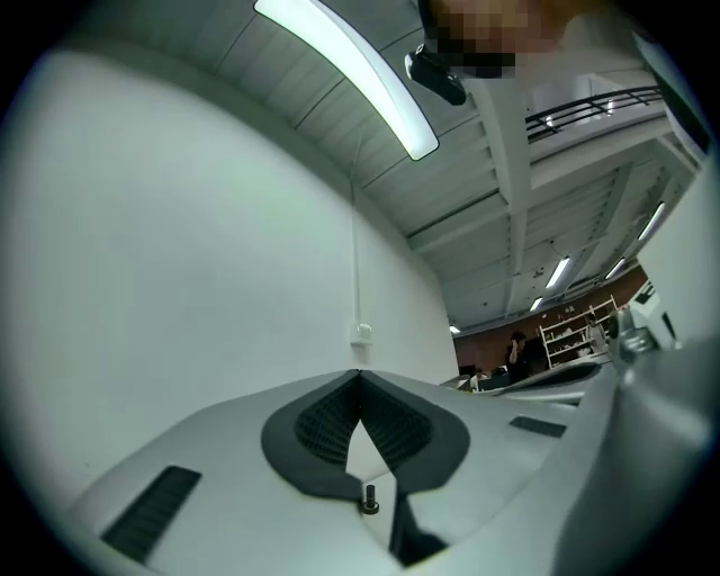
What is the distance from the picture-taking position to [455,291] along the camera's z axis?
3013mm

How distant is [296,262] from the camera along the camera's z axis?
1.870 feet

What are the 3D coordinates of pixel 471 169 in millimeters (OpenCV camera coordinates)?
(980, -1036, 1123)

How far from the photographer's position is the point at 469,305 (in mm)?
3818

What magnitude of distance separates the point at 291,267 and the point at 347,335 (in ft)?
1.071

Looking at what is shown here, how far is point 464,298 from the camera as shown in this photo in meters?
3.378

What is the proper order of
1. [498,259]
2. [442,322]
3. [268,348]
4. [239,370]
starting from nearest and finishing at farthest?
[239,370]
[268,348]
[442,322]
[498,259]

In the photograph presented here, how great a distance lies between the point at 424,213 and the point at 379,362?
151.4 centimetres

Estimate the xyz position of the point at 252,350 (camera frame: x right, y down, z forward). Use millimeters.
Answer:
(-264, 154, 369)

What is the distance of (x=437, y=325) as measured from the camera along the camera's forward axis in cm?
167.3

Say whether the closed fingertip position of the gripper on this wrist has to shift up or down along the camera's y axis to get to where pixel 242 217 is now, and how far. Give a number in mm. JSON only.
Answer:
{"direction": "up", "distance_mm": 279}

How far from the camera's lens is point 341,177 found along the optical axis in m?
1.103

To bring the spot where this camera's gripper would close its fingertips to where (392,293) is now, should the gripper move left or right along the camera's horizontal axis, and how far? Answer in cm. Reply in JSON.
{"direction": "right", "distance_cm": 20.7}

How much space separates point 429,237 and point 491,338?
204.92 inches

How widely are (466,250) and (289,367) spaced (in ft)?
8.190

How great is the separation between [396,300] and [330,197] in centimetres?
75.1

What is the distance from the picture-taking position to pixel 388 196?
1.418m

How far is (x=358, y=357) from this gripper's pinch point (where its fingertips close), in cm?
57.9

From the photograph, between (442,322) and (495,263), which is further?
(495,263)

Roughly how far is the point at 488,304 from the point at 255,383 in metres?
5.137

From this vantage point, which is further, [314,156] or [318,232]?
[314,156]

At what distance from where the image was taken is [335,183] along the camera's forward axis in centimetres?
100.2

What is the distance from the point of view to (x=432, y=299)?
1837 mm

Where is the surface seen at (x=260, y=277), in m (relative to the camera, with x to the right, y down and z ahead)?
(-0.283, -0.033, 0.449)

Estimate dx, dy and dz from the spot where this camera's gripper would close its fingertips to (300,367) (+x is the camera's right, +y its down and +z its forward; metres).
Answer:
(-0.176, 0.176, 0.344)

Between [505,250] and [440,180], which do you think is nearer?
[440,180]

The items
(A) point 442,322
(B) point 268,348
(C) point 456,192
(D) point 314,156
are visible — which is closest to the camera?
(B) point 268,348
